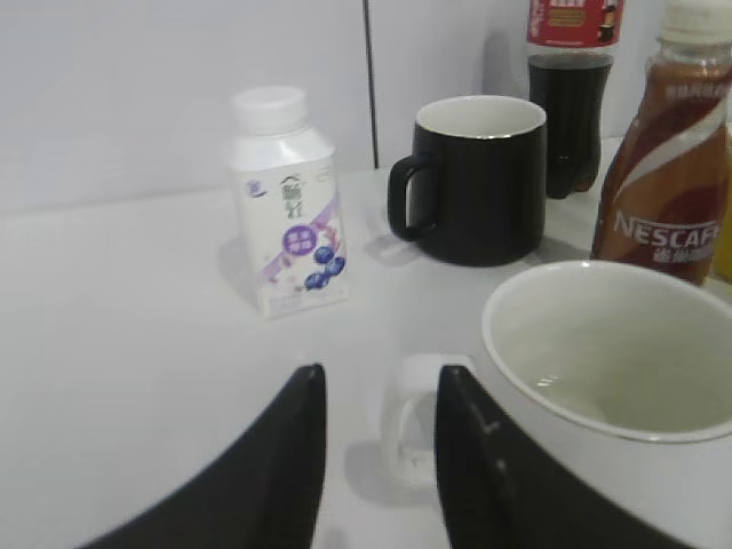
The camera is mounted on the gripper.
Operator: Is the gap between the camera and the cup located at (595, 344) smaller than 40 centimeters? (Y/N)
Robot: Y
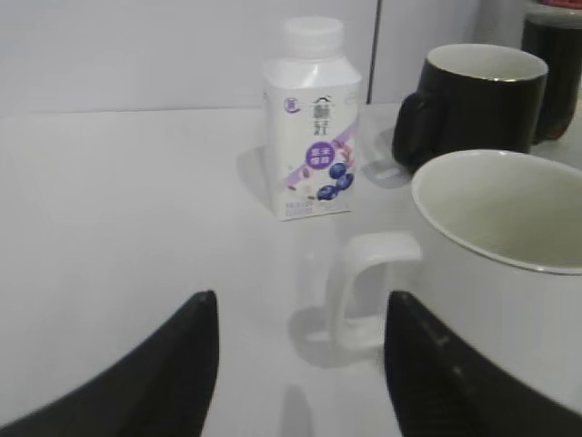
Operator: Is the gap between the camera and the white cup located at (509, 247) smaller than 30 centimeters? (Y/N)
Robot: Y
